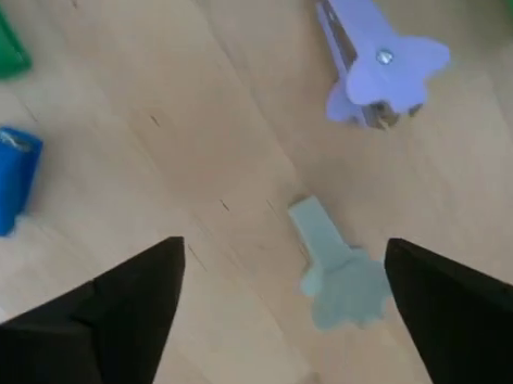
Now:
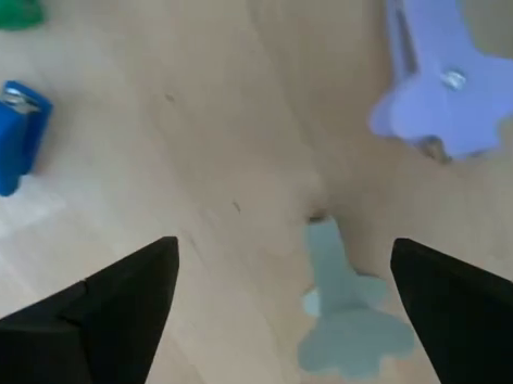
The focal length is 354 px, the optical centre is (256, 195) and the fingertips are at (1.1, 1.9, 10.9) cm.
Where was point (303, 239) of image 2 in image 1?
[290, 223]
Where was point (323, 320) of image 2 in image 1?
[326, 284]
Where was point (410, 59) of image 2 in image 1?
[348, 51]
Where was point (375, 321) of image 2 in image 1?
[368, 271]
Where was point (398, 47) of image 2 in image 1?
[335, 46]
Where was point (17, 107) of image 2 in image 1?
[15, 146]
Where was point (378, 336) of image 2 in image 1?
[374, 282]
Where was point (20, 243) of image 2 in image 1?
[19, 285]
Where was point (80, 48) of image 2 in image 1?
[67, 87]
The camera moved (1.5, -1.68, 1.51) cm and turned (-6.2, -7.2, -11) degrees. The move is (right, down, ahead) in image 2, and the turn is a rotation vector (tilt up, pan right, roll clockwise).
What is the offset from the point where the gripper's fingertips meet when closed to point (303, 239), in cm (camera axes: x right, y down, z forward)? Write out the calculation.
Match in image 1: (290, 223)
Lens distortion: small
Without the rotation = (290, 223) rotated by (6.2, 7.2, 11) degrees = (333, 195)
Shift in y = 195 - 239 = -44 px
Pixels from centre = 195 - 195 = 0 px
Depth = (focal length × move down - pixels from centre × move ahead) / shift = (354 × (-1.68) - 0 × 1.51) / (-44) = (-594.72 - 0) / (-44) = -594.72 / (-44) = 13.5 cm
Right of the camera = (x - centre x) × depth / focal length = (303 - 256) × 13.5 / 354 = 1.8 cm
Down from the camera = (y - centre y) × depth / focal length = (239 - 195) × 13.5 / 354 = 1.7 cm
Offset = (right, down, depth) - fingertips = (1.8, 1.7, 13.5) - (1.1, 1.9, 10.9) = (0.7, -0.2, 2.6) cm
If I closed now, would that point be between the fingertips? no
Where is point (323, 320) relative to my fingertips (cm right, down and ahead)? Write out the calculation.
Match in image 1: (326, 284)
Lens distortion: small
Without the rotation = (326, 284) rotated by (6.2, 7.2, 11) degrees = (356, 262)
Shift in y = 262 - 320 = -58 px
Pixels from centre = 262 - 195 = 67 px
Depth = (focal length × move down - pixels from centre × move ahead) / shift = (354 × (-1.68) - 67 × 1.51) / (-58) = (-594.72 - 101.17) / (-58) = -695.89 / (-58) = 12.0 cm
Right of the camera = (x - centre x) × depth / focal length = (323 - 256) × 12.0 / 354 = 2.3 cm
Down from the camera = (y - centre y) × depth / focal length = (320 - 195) × 12.0 / 354 = 4.2 cm
Offset = (right, down, depth) - fingertips = (2.3, 4.2, 12.0) - (1.1, 1.9, 10.9) = (1.2, 2.3, 1.1) cm
If I closed now, would that point be between the fingertips? no
